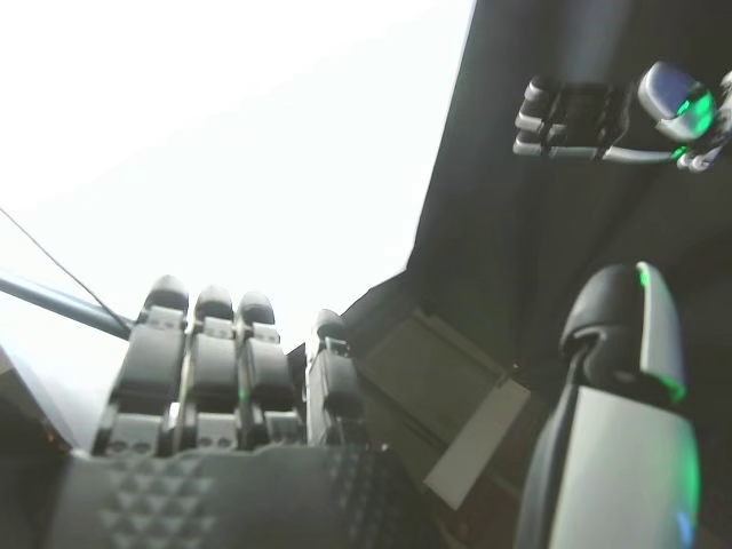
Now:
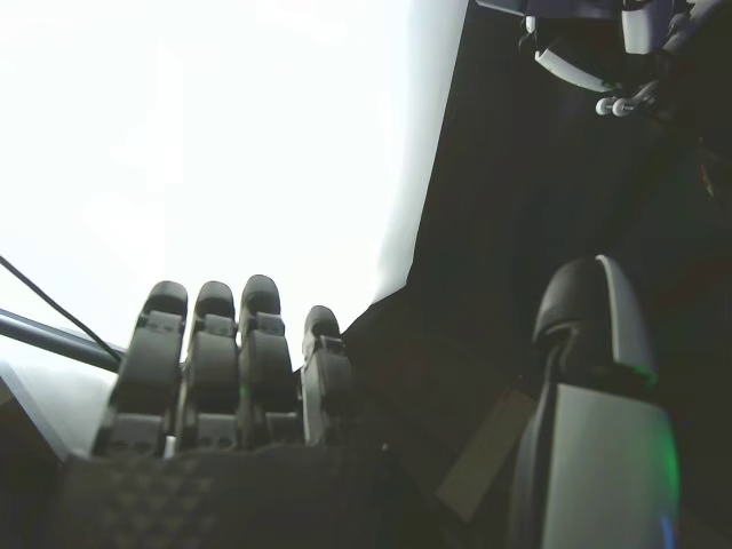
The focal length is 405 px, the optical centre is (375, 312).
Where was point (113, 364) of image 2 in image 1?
[120, 332]
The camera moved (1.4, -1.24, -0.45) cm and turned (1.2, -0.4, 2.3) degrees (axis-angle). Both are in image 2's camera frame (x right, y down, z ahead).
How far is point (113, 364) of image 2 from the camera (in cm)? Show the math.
Match in image 1: (120, 332)
Lens distortion: too large to triangulate
Depth ≈ 35.1 cm
